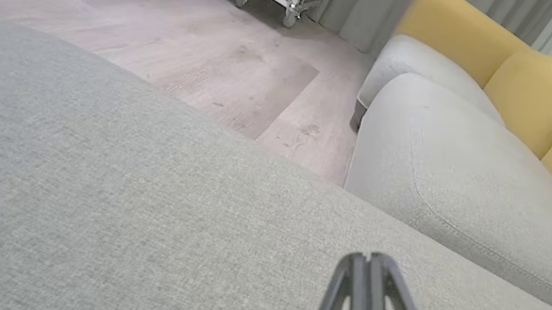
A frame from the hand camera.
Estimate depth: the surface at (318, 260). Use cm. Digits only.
28.0

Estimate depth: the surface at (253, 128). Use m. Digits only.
1.389

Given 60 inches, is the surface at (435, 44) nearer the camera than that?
no

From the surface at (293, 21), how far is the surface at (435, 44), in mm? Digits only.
811

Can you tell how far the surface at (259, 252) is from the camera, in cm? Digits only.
26.1

